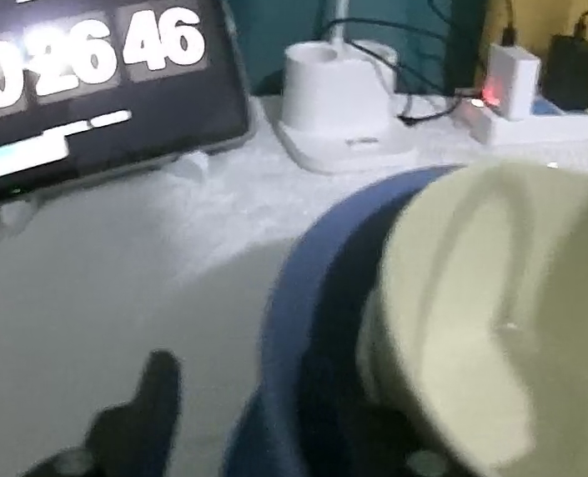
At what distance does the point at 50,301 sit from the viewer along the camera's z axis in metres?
0.26

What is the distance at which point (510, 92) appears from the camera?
398mm

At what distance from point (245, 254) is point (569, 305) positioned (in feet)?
0.62

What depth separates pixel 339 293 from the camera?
15.0 cm

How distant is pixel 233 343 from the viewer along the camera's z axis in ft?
0.82

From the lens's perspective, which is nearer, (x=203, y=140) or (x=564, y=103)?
(x=203, y=140)

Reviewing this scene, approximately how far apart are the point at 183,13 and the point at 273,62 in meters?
0.10

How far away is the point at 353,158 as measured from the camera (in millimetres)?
376

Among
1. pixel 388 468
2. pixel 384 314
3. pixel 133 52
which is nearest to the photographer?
pixel 388 468

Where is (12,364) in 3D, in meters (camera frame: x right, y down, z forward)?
(-0.142, 0.064, 0.227)

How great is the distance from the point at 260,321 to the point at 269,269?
0.04 metres

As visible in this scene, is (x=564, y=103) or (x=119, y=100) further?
(x=564, y=103)

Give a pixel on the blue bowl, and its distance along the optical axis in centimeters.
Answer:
[289, 335], 12.8 centimeters

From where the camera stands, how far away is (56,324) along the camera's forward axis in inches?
9.85

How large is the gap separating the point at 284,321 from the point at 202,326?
0.451 ft

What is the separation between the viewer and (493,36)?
44.3cm

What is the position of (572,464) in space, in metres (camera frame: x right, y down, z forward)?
(0.087, 0.068, 0.130)

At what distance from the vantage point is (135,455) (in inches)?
3.13
